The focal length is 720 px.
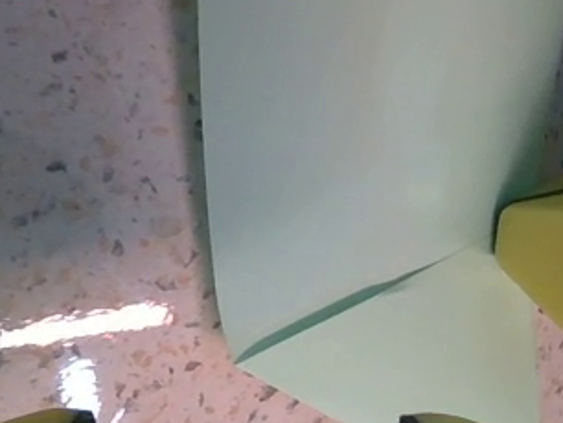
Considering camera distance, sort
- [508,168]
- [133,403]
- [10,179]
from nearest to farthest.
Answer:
[10,179] < [133,403] < [508,168]

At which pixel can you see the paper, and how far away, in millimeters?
(385, 17), 134 millimeters

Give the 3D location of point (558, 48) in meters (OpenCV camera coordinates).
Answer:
(0.065, -0.039, 0.171)

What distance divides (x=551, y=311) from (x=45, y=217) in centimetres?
11.2

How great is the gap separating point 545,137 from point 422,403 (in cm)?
7.1

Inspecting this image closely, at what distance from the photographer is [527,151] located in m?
0.175

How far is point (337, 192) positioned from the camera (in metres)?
0.139

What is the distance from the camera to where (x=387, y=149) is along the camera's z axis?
0.474 ft

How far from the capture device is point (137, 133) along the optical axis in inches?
4.27

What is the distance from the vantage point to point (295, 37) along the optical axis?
122 mm

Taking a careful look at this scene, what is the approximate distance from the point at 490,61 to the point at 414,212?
3.7 cm

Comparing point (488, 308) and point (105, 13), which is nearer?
point (105, 13)

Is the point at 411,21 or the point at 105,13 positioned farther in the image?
the point at 411,21

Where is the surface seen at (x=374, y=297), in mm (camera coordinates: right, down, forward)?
(19, 18, 154)

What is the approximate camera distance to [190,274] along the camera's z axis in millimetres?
122

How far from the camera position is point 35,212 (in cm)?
10.2

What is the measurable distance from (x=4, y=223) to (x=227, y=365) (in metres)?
0.052

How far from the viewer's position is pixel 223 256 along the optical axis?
0.126 metres
